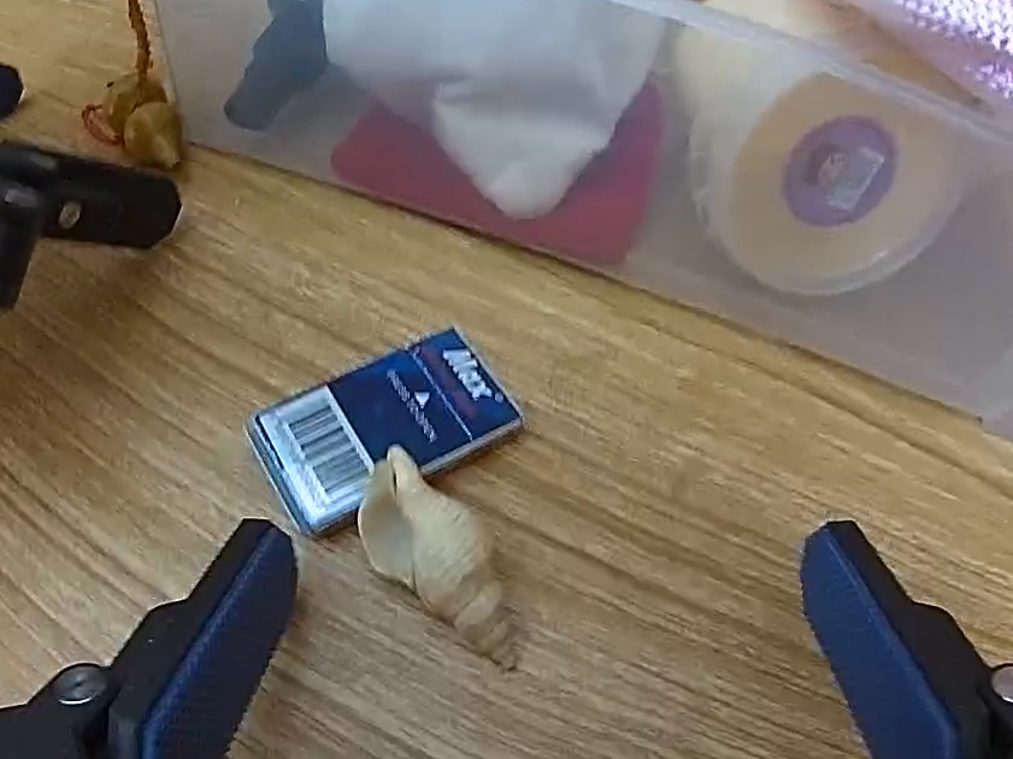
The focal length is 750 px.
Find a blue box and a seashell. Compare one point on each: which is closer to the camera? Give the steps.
Blue box: at (392, 425), depth ≈ 13.8 cm
Seashell: at (434, 546), depth ≈ 11.8 cm
Comparison: 11.8 < 13.8
Closer to the camera: seashell
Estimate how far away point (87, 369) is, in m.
0.143
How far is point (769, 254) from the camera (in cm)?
15.4
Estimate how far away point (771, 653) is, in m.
0.126
